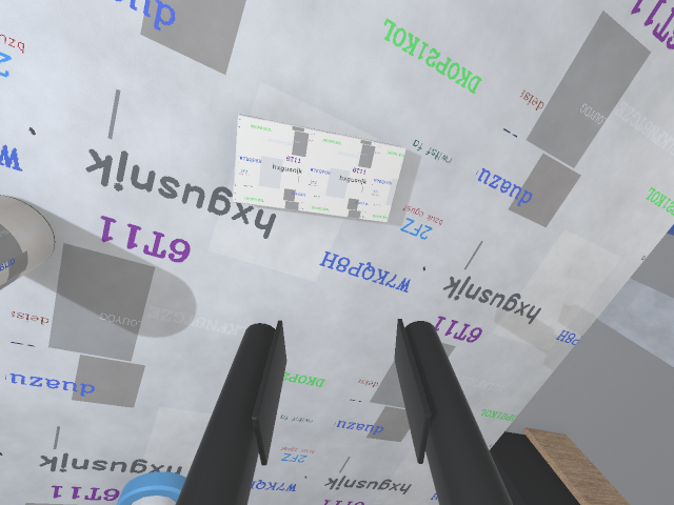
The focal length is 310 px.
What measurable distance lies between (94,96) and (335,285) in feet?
0.860

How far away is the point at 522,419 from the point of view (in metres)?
1.914

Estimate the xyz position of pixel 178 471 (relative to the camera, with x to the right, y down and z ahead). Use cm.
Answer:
(-21.1, 29.3, 41.1)

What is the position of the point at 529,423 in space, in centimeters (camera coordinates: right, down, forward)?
(121.2, 107.9, 194.5)

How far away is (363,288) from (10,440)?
429mm

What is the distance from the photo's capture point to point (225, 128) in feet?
0.851

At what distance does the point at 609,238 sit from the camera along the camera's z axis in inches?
15.18

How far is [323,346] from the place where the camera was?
372 mm

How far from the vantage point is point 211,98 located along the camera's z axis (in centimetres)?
24.9

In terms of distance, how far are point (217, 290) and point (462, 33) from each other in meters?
0.328

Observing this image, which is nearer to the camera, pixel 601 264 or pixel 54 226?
pixel 54 226

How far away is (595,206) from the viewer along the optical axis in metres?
0.362

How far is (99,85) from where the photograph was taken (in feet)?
0.762

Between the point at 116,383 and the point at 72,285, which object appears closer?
the point at 72,285

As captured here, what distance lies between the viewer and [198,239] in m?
0.292

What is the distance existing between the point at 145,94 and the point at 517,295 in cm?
44.8

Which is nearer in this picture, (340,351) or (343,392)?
(340,351)
